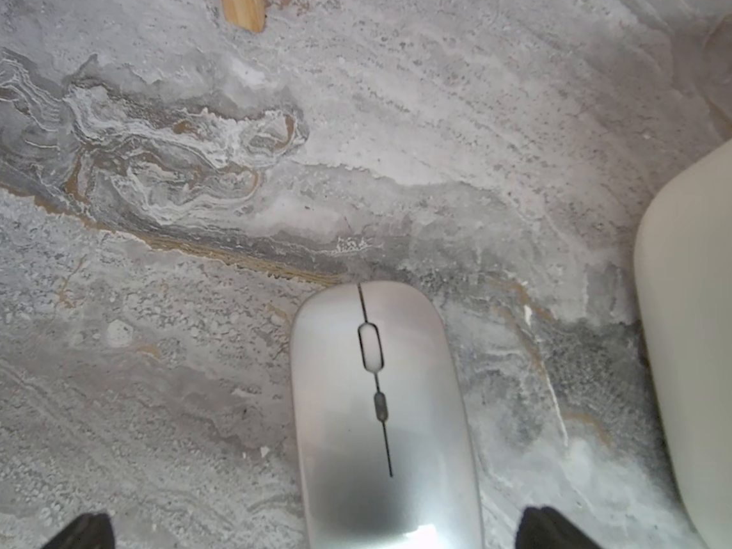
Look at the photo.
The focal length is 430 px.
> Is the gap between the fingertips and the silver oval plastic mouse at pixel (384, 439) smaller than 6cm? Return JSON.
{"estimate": true}
